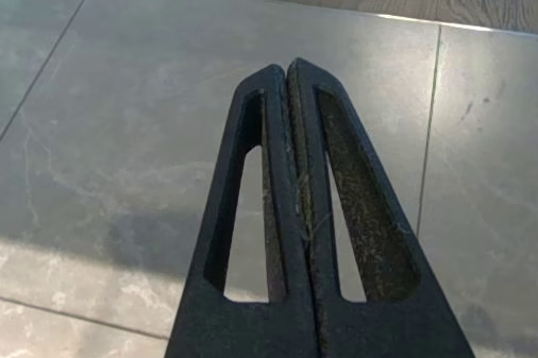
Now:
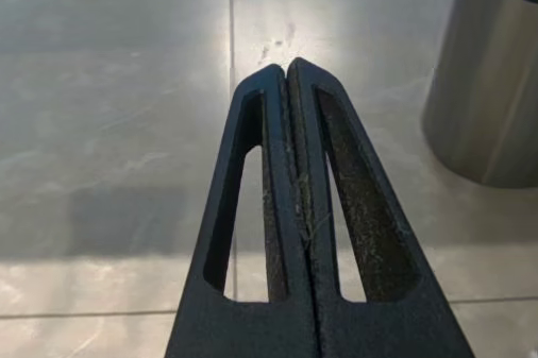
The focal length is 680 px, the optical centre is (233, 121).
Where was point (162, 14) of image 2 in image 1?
[360, 42]
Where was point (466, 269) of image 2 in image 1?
out of view
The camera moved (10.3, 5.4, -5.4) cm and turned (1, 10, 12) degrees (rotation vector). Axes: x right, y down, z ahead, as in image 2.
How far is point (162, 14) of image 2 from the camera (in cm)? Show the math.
In image 1: (360, 42)
Lens distortion: small
Corrected for the turn = (360, 42) rotated by (-1, -10, -12) degrees = (223, 43)
Shift in x = 223 - 162 = 61 px
Pixels from centre = 223 - 233 = -10 px
Depth = (focal length * move right - pixels from centre * move ahead) / shift = (680 * 10.3 - (-10) * (-5.4)) / 61 = (7004 - 54) / 61 = 6950 / 61 = 113.9 cm
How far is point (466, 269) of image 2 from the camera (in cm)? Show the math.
In image 1: out of view, so can't triangulate
Estimated depth: about 80.1 cm
